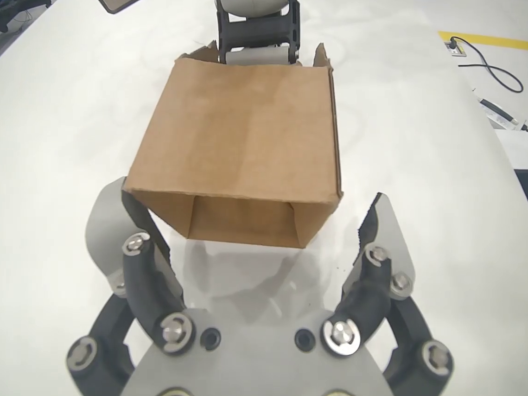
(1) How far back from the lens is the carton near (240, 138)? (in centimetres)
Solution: The carton near (240, 138) sits about 9.7 centimetres away.
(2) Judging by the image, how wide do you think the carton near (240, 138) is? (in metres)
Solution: I'd put it at 0.085 metres.
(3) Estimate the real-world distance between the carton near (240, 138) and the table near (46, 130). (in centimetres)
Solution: It comes to 23.1 centimetres.
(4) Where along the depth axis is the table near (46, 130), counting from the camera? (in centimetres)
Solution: That's 20.5 centimetres.
